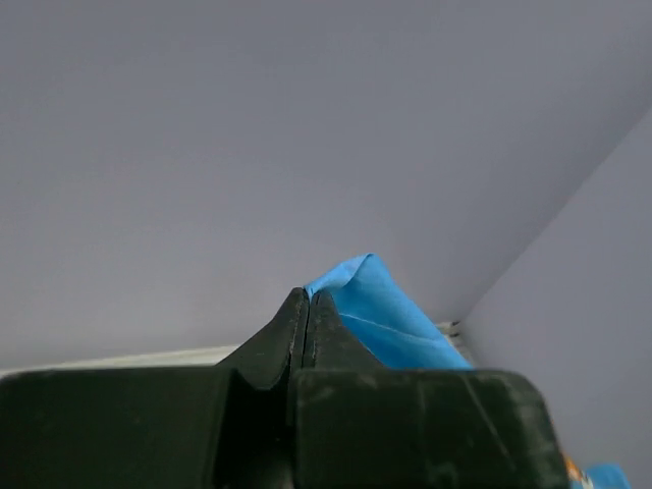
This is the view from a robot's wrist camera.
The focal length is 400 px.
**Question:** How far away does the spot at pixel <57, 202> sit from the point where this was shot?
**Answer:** The camera is 0.430 m from the spot at pixel <57, 202>.

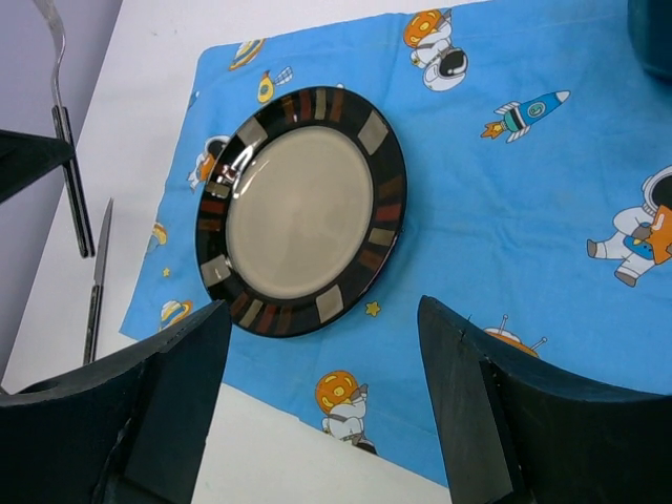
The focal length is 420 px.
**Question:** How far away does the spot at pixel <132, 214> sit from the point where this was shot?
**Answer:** The camera is 0.528 m from the spot at pixel <132, 214>.

